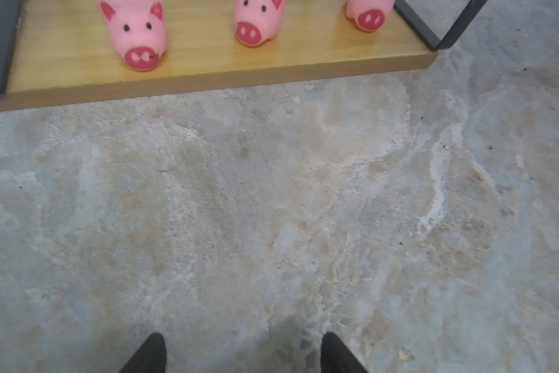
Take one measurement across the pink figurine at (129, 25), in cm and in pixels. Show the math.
Physical span ≈ 3.0 cm
Edges: (109, 34), (163, 13)
Span in the image = √((163 - 109)² + (34 - 13)²) = 58 px
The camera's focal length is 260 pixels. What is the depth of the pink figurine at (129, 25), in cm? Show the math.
Distance = focal length × physical span / span in the image = 260 × 3.0 / 58 = 13.4 cm
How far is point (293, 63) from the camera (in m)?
0.166
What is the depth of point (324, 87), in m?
0.176
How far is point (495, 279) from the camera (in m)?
0.125
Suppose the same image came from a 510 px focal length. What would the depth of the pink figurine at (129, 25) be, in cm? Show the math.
Distance = focal length × physical span / span in the image = 510 × 3.0 / 58 = 26.4 cm
